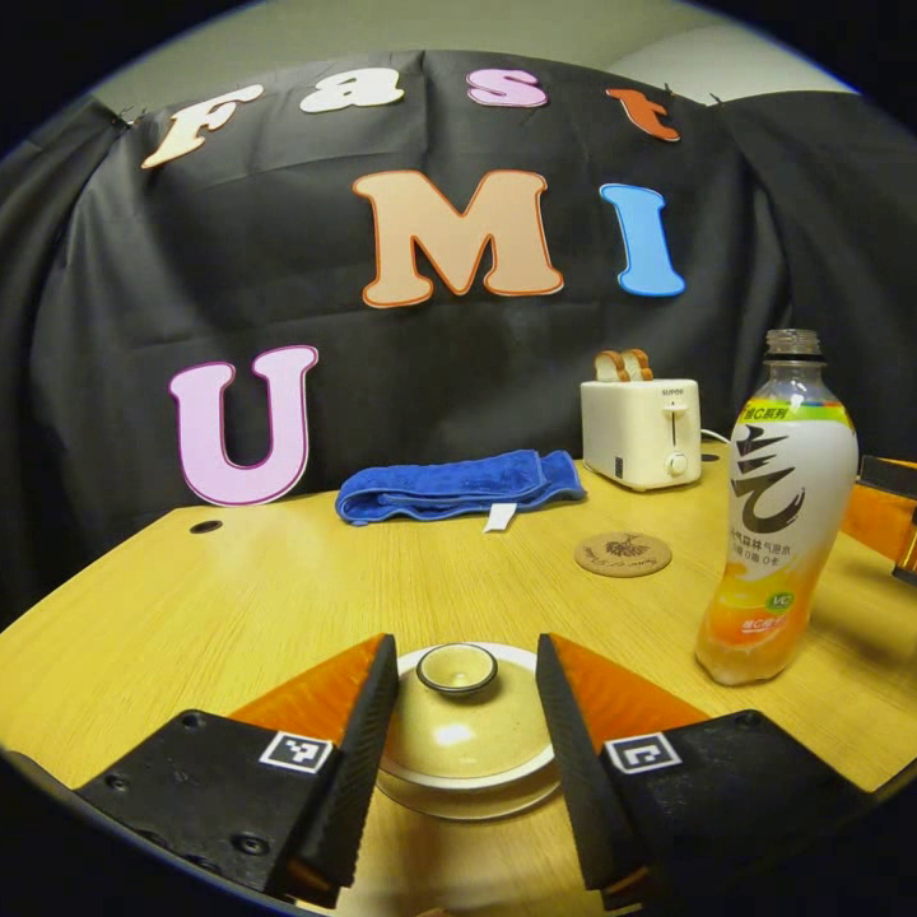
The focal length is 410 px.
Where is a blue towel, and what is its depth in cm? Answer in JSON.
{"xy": [427, 492], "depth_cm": 58.9}
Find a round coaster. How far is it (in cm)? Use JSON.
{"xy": [619, 552], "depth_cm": 38.0}
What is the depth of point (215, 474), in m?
0.72
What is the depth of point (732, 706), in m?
0.15
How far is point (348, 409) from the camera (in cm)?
77.1
